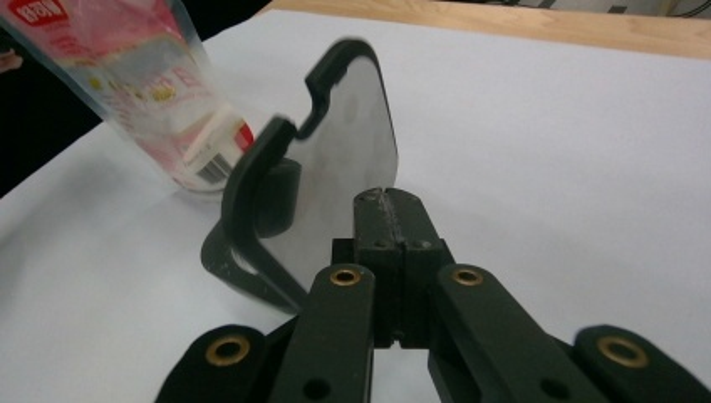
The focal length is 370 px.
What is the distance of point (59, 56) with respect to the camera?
0.796 ft

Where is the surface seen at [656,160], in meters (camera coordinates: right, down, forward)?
(0.183, -0.025, 0.219)

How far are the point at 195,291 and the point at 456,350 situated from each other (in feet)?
0.841

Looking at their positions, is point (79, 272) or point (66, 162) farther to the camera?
point (66, 162)

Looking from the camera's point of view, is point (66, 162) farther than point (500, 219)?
Yes

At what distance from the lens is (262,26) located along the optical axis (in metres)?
0.531

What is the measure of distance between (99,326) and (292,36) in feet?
1.276

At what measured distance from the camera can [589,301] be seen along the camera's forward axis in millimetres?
187

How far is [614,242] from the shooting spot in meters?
0.200

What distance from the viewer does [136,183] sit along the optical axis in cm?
38.7

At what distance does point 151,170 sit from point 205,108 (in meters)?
0.178

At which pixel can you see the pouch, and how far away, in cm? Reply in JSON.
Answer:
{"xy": [158, 101], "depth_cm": 24.0}

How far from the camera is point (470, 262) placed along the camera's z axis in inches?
8.71

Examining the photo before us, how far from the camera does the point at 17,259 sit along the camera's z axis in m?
0.376

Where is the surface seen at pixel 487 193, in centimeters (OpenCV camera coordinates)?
(8.9, -0.5, 24.5)

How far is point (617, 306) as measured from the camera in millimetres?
182

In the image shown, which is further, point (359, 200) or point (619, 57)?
point (619, 57)

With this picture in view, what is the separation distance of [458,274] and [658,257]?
0.588 ft

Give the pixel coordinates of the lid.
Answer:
(336, 160)
